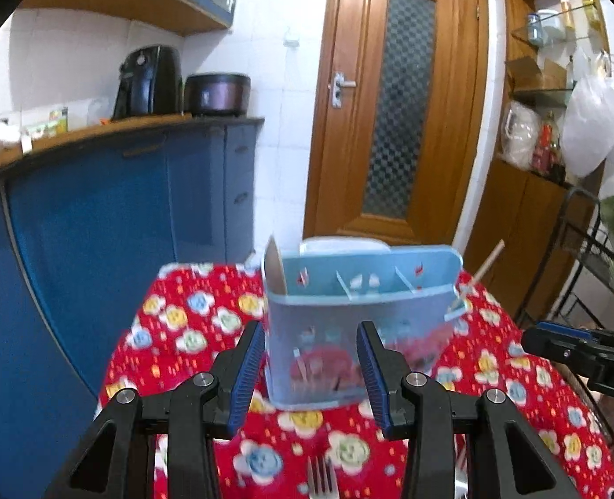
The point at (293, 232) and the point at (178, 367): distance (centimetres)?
134.0 centimetres
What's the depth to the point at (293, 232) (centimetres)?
157.1 centimetres
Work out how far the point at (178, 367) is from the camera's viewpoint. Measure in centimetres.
25.1 centimetres
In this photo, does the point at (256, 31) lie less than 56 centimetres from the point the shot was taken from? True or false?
False
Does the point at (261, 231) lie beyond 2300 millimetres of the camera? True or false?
False
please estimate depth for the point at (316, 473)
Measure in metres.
0.165 metres
